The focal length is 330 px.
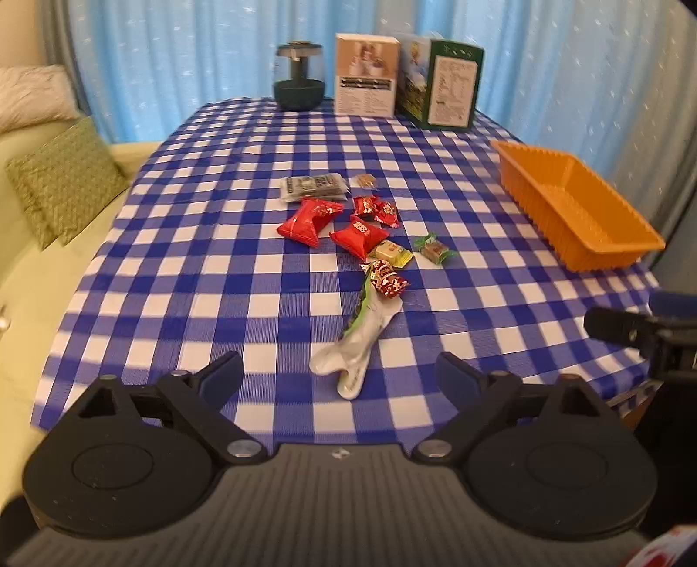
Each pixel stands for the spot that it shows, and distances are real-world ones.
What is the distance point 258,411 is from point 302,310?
101mm

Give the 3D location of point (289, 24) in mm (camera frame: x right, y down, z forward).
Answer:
(-148, -747, 749)

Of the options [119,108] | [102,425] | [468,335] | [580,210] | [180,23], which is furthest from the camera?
[119,108]

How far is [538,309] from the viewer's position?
11.56 inches

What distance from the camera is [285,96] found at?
25.73 inches

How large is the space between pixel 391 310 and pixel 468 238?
0.518ft

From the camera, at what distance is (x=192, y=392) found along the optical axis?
79 mm

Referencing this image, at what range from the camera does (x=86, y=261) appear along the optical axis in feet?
2.55

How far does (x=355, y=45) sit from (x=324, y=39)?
33.7 cm

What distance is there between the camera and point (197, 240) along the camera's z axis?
34.9cm

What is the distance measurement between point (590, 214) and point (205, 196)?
0.62 metres

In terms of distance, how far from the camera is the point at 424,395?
230 millimetres

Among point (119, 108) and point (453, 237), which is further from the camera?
point (119, 108)

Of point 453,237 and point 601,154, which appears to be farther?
point 601,154

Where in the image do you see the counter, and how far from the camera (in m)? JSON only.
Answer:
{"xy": [209, 279], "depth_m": 0.308}

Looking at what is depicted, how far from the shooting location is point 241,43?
2.668 feet

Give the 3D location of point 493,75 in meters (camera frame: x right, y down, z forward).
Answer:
(0.458, -0.594, 0.752)

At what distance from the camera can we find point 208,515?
40mm
